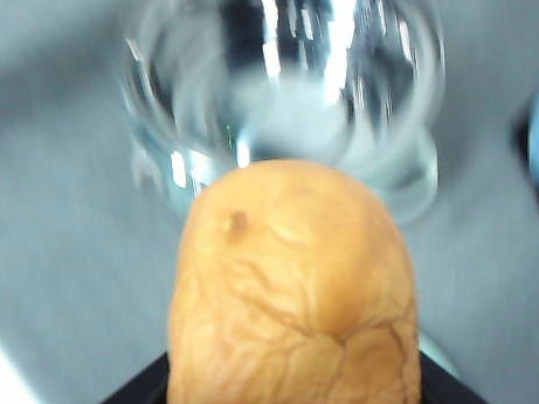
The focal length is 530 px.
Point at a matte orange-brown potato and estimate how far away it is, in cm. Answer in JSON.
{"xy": [294, 390], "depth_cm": 8.1}
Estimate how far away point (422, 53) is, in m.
0.40
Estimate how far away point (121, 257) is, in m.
0.47
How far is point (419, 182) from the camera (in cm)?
38.7
